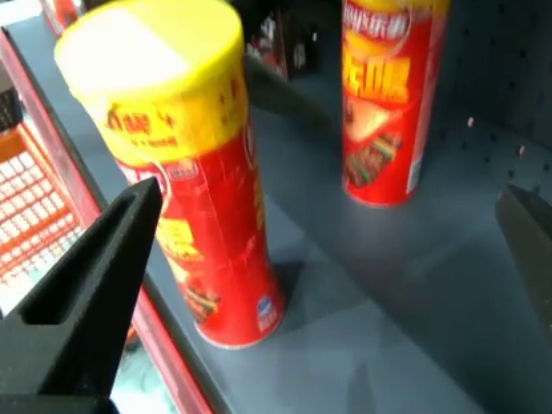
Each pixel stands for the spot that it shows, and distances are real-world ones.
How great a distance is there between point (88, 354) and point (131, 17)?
5.73 inches

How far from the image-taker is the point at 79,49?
0.166m

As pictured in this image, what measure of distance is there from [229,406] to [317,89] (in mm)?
369

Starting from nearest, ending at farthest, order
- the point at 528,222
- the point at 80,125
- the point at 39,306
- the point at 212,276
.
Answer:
the point at 39,306
the point at 528,222
the point at 212,276
the point at 80,125

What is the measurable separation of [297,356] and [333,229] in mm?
118

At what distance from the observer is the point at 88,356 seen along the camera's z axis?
3.20 inches

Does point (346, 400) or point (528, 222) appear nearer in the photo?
point (528, 222)

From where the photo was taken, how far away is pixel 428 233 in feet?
1.192

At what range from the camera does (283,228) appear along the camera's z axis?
384 millimetres

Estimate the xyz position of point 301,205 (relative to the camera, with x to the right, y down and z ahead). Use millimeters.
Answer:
(24, -1, 401)

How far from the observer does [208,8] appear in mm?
180

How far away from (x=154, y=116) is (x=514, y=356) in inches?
10.90

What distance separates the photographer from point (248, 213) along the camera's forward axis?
22.0 centimetres

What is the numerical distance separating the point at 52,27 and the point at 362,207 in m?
0.604

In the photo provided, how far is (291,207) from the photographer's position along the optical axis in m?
0.401

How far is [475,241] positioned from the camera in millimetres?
353

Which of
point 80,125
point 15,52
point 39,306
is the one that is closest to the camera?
point 39,306

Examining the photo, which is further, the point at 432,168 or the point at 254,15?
the point at 432,168

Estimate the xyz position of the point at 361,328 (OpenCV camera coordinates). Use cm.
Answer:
(6.2, 8.8, 31.2)

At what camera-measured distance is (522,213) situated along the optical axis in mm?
106

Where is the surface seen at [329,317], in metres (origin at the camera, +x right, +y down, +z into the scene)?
(0.040, 0.082, 0.320)

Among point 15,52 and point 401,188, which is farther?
point 15,52

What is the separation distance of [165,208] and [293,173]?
24.5 cm
